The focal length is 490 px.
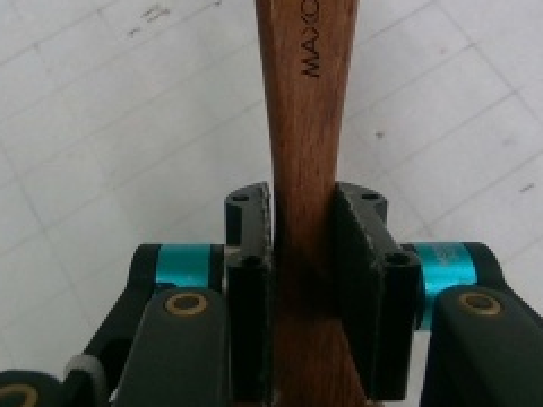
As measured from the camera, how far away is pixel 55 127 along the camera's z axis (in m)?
0.150

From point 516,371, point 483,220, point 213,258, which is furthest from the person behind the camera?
point 483,220

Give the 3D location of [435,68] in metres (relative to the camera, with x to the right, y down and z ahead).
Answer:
(0.050, -0.041, 0.153)

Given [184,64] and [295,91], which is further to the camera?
[184,64]

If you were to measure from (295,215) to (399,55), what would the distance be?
0.086 meters

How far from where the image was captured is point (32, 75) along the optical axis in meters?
0.155

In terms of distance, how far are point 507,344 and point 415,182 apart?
87mm

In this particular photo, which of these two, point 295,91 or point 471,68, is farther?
point 471,68

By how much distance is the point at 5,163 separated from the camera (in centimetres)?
14.7

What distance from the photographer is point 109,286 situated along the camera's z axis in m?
0.136

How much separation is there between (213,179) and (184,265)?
64 millimetres

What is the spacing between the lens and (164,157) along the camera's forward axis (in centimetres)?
14.7

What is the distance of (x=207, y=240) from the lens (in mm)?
139

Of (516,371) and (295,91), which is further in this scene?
(295,91)

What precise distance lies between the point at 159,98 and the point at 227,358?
11.0 centimetres

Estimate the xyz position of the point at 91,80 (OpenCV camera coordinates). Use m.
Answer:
(-0.057, -0.039, 0.154)

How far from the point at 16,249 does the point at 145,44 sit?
0.075 m

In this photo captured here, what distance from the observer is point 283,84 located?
0.086 metres

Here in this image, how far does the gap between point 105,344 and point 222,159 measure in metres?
0.085

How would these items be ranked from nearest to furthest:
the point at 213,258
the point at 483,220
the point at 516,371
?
the point at 516,371 → the point at 213,258 → the point at 483,220

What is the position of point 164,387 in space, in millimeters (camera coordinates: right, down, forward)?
(-12, 20, 52)

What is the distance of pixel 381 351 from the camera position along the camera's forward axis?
0.251 ft

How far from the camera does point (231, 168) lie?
145 mm
